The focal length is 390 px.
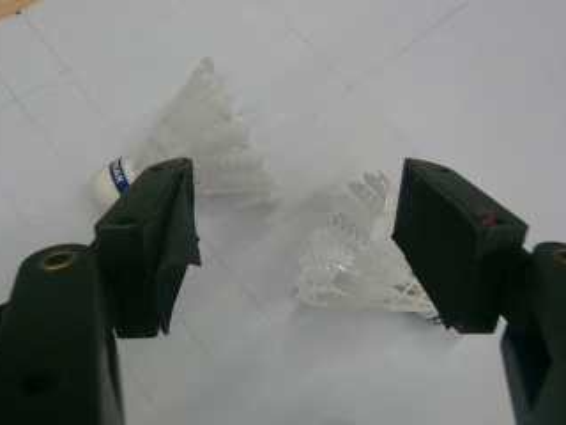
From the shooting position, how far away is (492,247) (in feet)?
0.254

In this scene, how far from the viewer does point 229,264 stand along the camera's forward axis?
7.31 inches

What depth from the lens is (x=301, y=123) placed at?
0.214m

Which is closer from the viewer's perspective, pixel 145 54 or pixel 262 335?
pixel 262 335

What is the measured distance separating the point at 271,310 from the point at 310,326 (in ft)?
0.065

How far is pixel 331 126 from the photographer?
21.5cm

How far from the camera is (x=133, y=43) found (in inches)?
8.57

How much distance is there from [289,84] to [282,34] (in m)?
0.035

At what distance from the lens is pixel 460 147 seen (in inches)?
8.67

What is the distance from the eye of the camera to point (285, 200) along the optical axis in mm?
199

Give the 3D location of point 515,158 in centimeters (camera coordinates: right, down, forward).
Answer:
(13.4, -3.1, 22.2)

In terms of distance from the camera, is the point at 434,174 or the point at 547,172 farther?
the point at 547,172

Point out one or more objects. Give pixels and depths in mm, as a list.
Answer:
- blue-banded cork [363,257]: 138 mm

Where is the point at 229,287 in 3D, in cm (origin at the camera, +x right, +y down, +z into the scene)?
(-2.6, 3.6, 18.2)

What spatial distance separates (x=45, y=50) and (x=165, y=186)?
0.583 feet

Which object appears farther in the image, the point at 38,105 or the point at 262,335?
the point at 38,105

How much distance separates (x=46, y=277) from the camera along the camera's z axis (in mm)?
69

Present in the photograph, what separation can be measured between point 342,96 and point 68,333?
0.646 ft
